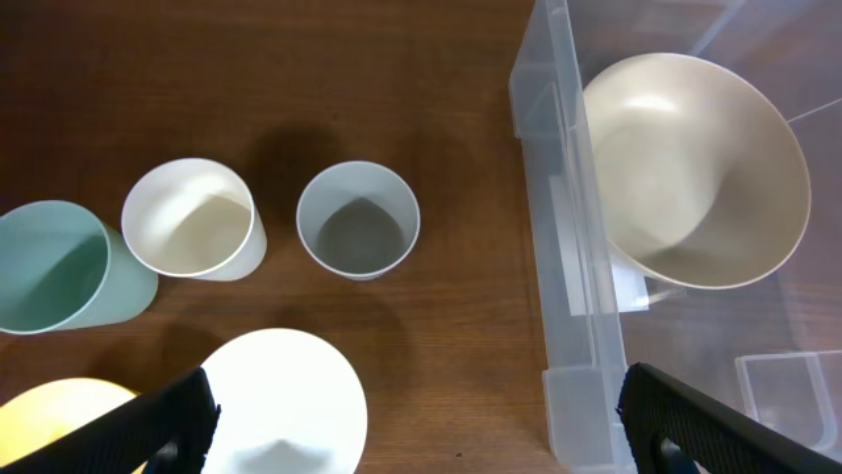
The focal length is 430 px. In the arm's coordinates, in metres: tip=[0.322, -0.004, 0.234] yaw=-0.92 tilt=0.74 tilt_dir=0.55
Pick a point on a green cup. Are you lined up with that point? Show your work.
Green cup: at (76, 283)
Where the gripper would land if lowered vertically: (389, 369)
Gap right in the picture ≈ -0.232 m
Gap up in the picture ≈ 0.057 m
Picture right, in the arm's axes = (cos(yaw), sin(yaw)) = (cos(-0.92), sin(-0.92)) = (0.606, -0.796)
Picture up, in the arm's axes = (-sin(yaw), cos(yaw)) = (0.796, 0.606)
Move = gap right × picture right + gap up × picture up = -0.232 × (0.606, -0.796) + 0.057 × (0.796, 0.606) = (-0.095, 0.219) m
New position = tip + move = (0.322, -0.004) + (-0.095, 0.219) = (0.227, 0.215) m
Distance to move = √((-0.095)² + 0.219²) = 0.239 m
Lined up (within 0.02 m)? 0.239 ≥ 0.02, so no
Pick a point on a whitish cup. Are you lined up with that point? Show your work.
Whitish cup: at (194, 235)
Where the gripper would land if lowered vertically: (389, 369)
Gap right in the picture ≈ -0.154 m
Gap up in the picture ≈ 0.097 m
Picture right, in the arm's axes = (cos(yaw), sin(yaw)) = (cos(-0.92), sin(-0.92)) = (0.606, -0.796)
Picture up, in the arm's axes = (-sin(yaw), cos(yaw)) = (0.796, 0.606)
Move = gap right × picture right + gap up × picture up = -0.154 × (0.606, -0.796) + 0.097 × (0.796, 0.606) = (-0.016, 0.181) m
New position = tip + move = (0.322, -0.004) + (-0.016, 0.181) = (0.306, 0.177) m
Distance to move = √((-0.016)² + 0.181²) = 0.182 m
Lined up (within 0.02 m)? 0.182 ≥ 0.02, so no
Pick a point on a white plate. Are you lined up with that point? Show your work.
White plate: at (284, 382)
Where the gripper would land if lowered vertically: (389, 369)
Gap right in the picture ≈ -0.076 m
Gap up in the picture ≈ -0.010 m
Picture right, in the arm's axes = (cos(yaw), sin(yaw)) = (cos(-0.92), sin(-0.92)) = (0.606, -0.796)
Picture up, in the arm's axes = (-sin(yaw), cos(yaw)) = (0.796, 0.606)
Move = gap right × picture right + gap up × picture up = -0.076 × (0.606, -0.796) + (-0.010) × (0.796, 0.606) = (-0.054, 0.054) m
New position = tip + move = (0.322, -0.004) + (-0.054, 0.054) = (0.268, 0.050) m
Distance to move = √((-0.054)² + 0.054²) = 0.076 m
Lined up (within 0.02 m)? 0.076 ≥ 0.02, so no
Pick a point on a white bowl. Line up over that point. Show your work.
White bowl: at (703, 175)
Where the gripper would land if lowered vertically: (389, 369)
Gap right in the picture ≈ 0.271 m
Gap up in the picture ≈ 0.167 m
Picture right, in the arm's axes = (cos(yaw), sin(yaw)) = (cos(-0.92), sin(-0.92)) = (0.606, -0.796)
Picture up, in the arm's axes = (-sin(yaw), cos(yaw)) = (0.796, 0.606)
Move = gap right × picture right + gap up × picture up = 0.271 × (0.606, -0.796) + 0.167 × (0.796, 0.606) = (0.297, -0.115) m
New position = tip + move = (0.322, -0.004) + (0.297, -0.115) = (0.619, -0.119) m
Distance to move = √(0.297² + (-0.115)²) = 0.318 m
Lined up to begin with (within 0.02 m)? 0.318 ≥ 0.02, so no
